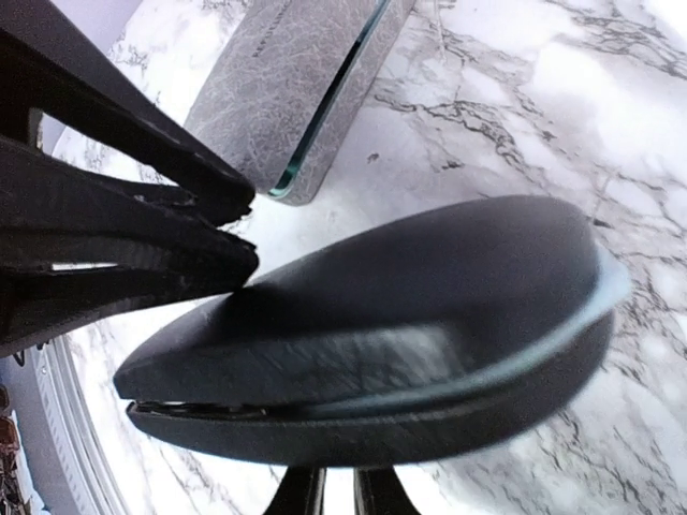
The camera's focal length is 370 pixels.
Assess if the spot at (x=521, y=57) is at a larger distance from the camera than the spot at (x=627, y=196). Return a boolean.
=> true
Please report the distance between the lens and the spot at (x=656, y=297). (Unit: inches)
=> 3.2 in
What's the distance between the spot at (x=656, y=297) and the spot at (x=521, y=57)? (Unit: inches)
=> 3.9 in
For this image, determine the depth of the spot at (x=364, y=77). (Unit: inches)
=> 5.6 in
